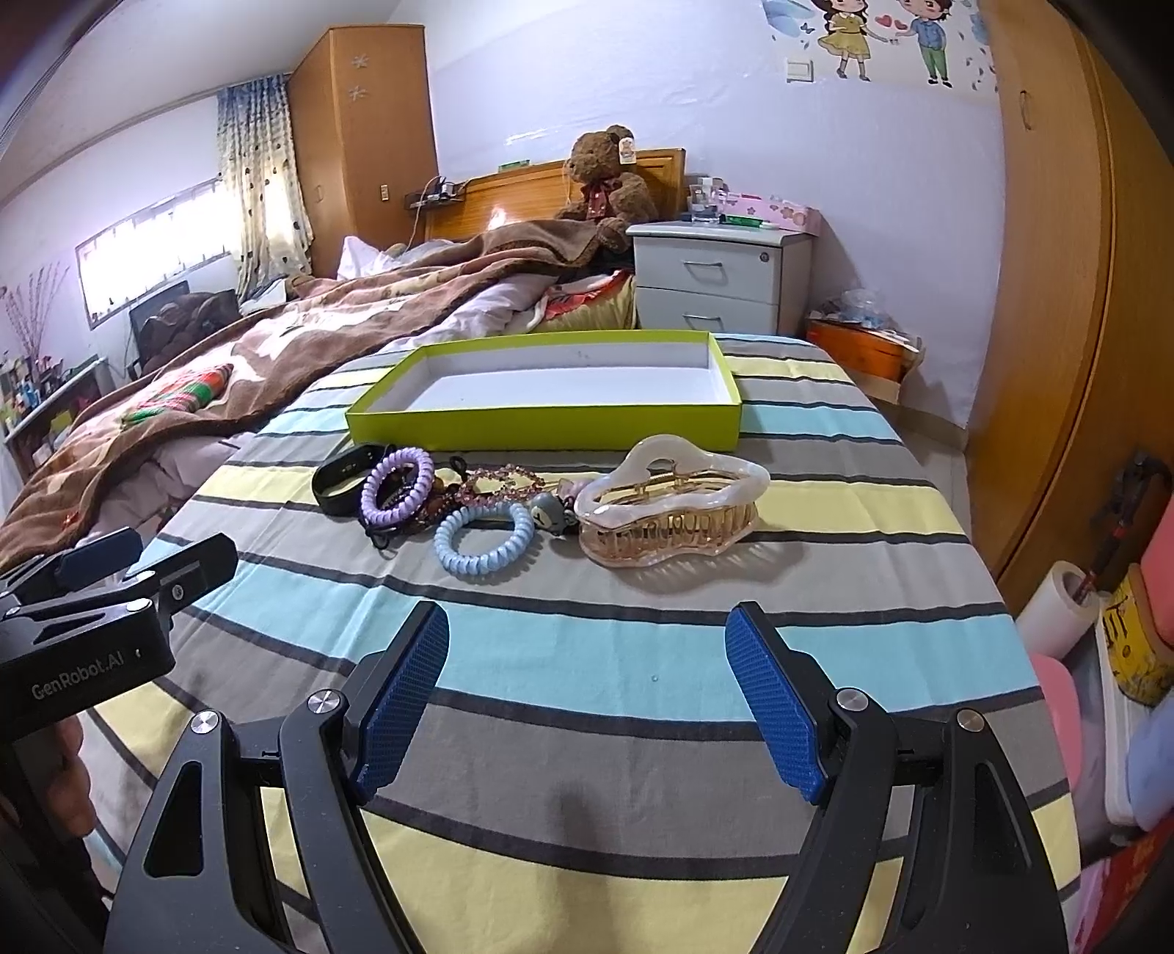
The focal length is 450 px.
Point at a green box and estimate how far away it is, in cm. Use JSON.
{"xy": [547, 425], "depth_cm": 28.2}
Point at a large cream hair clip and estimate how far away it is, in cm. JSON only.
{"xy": [672, 511], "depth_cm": 19.2}
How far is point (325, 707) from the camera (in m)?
0.069
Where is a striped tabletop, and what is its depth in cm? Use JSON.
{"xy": [588, 646], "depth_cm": 17.5}
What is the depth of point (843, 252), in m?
1.078
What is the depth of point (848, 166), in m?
0.911
